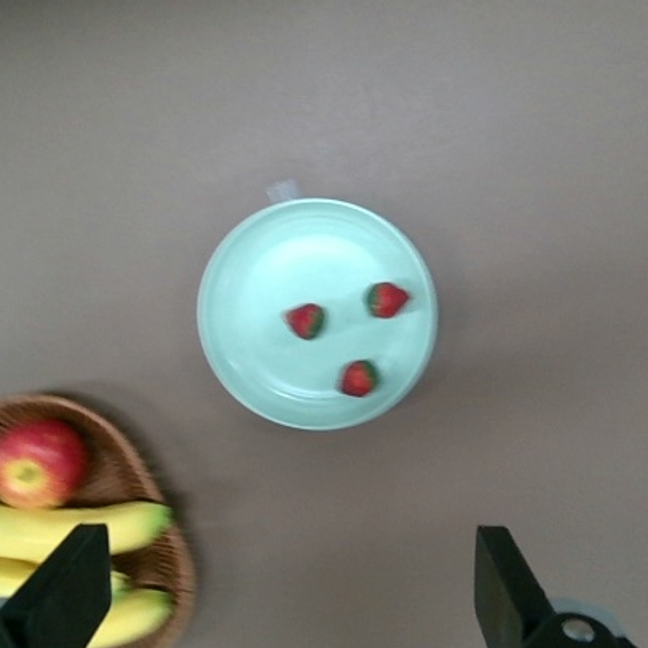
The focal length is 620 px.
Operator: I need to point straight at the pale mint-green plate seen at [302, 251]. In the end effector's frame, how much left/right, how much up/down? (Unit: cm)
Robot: left: 1.7cm and up: 7.6cm
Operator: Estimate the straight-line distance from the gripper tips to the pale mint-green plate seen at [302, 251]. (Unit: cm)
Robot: around 38.3cm
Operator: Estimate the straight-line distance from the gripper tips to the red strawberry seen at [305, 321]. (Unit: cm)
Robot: around 35.6cm
